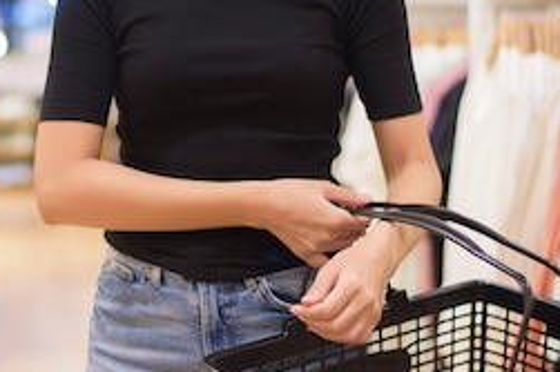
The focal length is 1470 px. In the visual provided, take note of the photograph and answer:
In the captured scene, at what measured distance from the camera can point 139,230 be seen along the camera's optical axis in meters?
1.45

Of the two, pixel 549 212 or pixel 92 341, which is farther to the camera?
pixel 549 212

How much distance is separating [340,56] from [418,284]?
231 cm

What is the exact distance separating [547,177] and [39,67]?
358 inches

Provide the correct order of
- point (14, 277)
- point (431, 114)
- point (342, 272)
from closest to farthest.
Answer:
point (342, 272), point (431, 114), point (14, 277)

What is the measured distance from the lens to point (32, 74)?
1157 cm

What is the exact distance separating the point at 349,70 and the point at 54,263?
255 inches

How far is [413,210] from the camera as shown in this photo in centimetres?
129

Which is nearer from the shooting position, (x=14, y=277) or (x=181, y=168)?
(x=181, y=168)

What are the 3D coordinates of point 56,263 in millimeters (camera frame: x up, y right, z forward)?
(-420, -1195, 7839)

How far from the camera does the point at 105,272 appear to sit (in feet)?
4.98

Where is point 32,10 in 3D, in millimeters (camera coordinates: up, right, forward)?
(1837, -2580, 15149)

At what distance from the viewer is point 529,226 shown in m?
2.92

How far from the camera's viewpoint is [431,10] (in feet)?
14.9

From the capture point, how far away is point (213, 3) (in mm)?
1432

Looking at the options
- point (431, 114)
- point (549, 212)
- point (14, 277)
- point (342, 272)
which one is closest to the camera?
point (342, 272)

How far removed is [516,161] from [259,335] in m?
1.67

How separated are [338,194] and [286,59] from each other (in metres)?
0.15

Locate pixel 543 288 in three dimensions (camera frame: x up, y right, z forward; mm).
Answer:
(-191, 490, 2800)

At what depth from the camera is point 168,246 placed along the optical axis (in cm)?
146

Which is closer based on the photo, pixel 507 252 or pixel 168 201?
pixel 168 201

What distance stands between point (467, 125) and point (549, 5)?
55 centimetres

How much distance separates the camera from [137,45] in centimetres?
144
